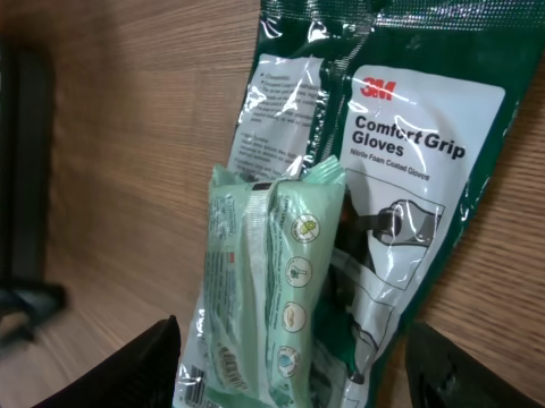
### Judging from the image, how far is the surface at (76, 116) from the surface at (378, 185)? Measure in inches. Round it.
13 inches.

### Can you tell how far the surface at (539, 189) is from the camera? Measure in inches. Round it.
5 inches.

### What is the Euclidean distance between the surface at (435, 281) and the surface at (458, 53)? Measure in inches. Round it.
4 inches.

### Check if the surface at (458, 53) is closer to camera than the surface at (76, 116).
Yes.

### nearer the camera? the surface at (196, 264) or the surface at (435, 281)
The surface at (435, 281).

